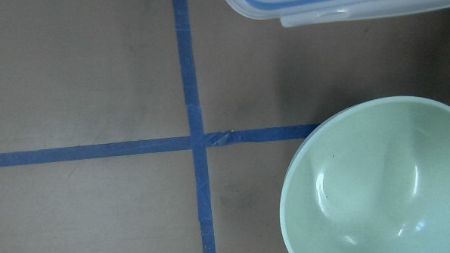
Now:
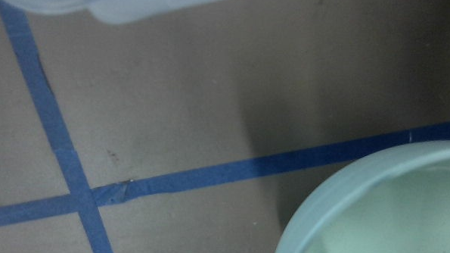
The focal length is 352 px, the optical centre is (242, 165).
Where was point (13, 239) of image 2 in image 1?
[144, 164]
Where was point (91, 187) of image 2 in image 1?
[204, 133]
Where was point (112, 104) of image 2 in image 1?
[230, 79]
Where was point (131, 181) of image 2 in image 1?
[232, 131]
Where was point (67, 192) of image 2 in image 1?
[189, 134]
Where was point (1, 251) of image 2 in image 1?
[134, 172]
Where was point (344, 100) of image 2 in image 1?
[374, 92]
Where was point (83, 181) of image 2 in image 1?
[200, 128]
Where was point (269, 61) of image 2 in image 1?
[331, 63]
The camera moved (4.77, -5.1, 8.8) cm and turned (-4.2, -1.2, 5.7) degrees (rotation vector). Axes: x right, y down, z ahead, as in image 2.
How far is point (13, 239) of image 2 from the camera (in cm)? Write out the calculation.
Match in image 1: (144, 164)
Lens distortion: small
Without the rotation = (144, 164) rotated by (4.2, 1.2, -5.7) degrees = (151, 148)
Parallax in x = 151 − 13 = 138 px
Pixels from centre = 151 − 242 = -91 px
Depth = (focal length × move right − pixels from centre × move ahead) ÷ parallax = (352 × 4.77 − (-91) × 8.8) ÷ 138 = (1679.04 − (-800.8)) ÷ 138 = 2479.84 ÷ 138 = 18.0 cm
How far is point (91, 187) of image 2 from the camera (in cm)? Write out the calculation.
Match in image 1: (204, 133)
Lens distortion: small
Without the rotation = (204, 133) rotated by (4.2, 1.2, -5.7) degrees = (207, 111)
Parallax in x = 207 − 91 = 116 px
Pixels from centre = 207 − 242 = -35 px
Depth = (focal length × move right − pixels from centre × move ahead) ÷ parallax = (352 × 4.77 − (-35) × 8.8) ÷ 116 = (1679.04 − (-308)) ÷ 116 = 1987.04 ÷ 116 = 17.1 cm
